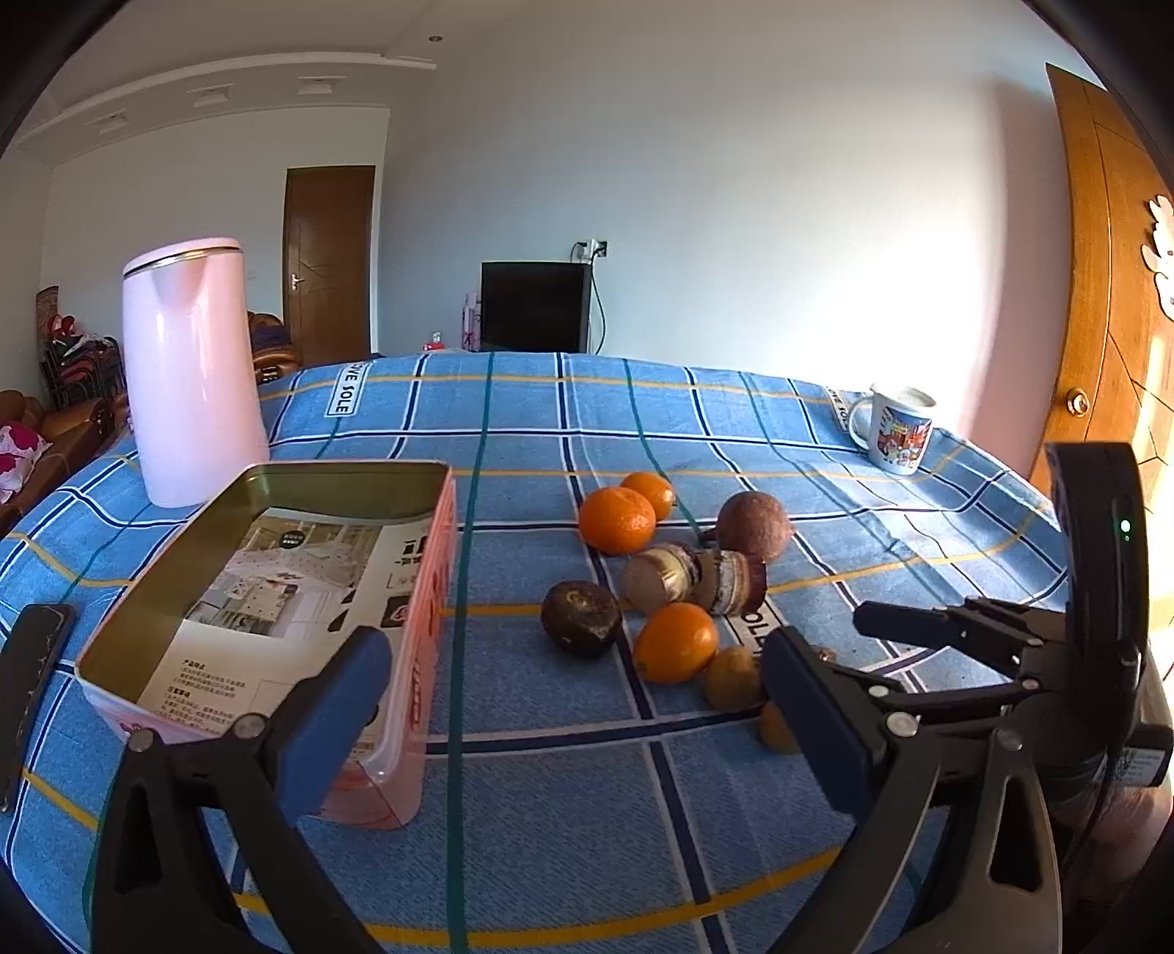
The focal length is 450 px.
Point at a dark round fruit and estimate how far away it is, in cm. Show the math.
Pixel: (580, 614)
Endpoints: (544, 599), (617, 635)
Apparent span = √((617 - 544)² + (635 - 599)²) = 81 px
Physical span ≈ 3.7 cm
Distance = focal length × physical span / apparent span = 450 × 3.7 / 81 = 20.6 cm
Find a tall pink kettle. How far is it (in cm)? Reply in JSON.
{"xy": [210, 319], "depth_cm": 24.4}
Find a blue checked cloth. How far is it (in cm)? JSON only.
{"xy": [596, 813], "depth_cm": 13.0}
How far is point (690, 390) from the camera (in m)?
0.50
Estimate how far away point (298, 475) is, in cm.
25.7
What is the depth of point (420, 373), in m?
0.45
